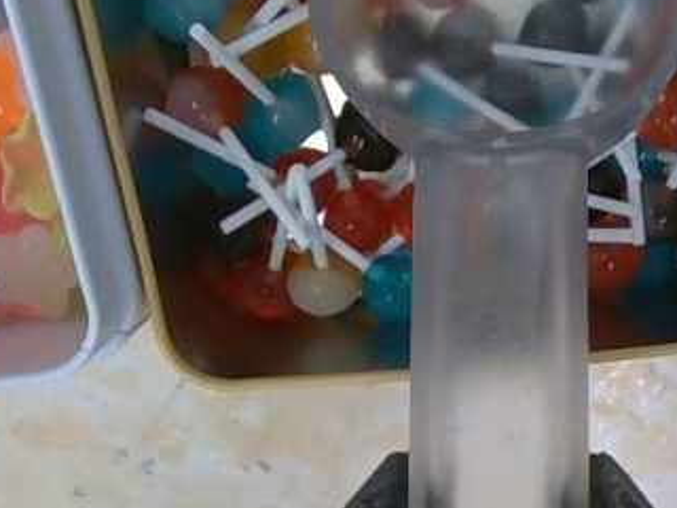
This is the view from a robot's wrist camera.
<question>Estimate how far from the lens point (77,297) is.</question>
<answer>Approximately 0.198 m</answer>
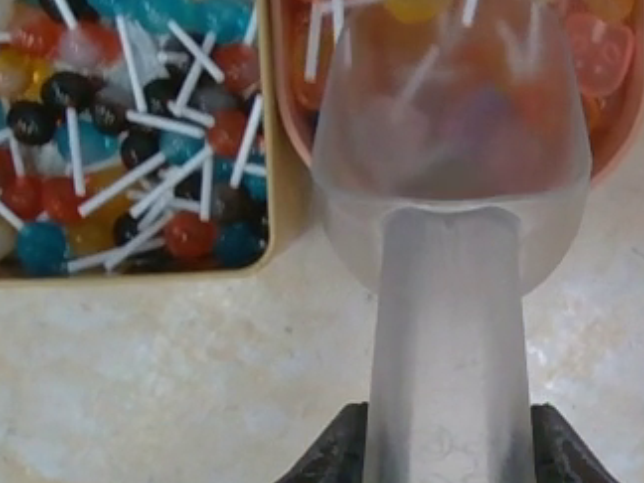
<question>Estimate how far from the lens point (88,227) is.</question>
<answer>Approximately 0.280 m</answer>
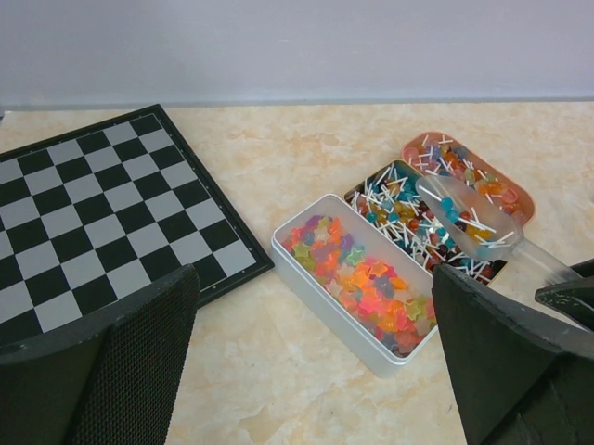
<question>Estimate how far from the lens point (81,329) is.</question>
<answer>Approximately 0.088 m</answer>
